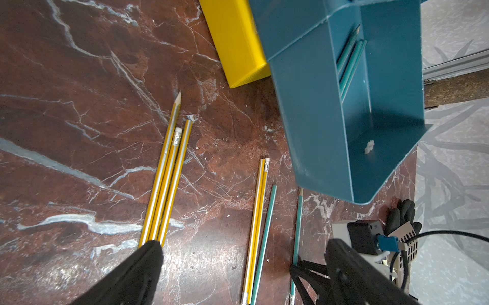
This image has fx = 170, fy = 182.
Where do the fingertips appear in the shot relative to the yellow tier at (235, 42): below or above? below
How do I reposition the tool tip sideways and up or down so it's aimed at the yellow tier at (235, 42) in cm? 0.8 cm left / 10.2 cm up
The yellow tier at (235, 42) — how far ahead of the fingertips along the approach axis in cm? 13.8 cm
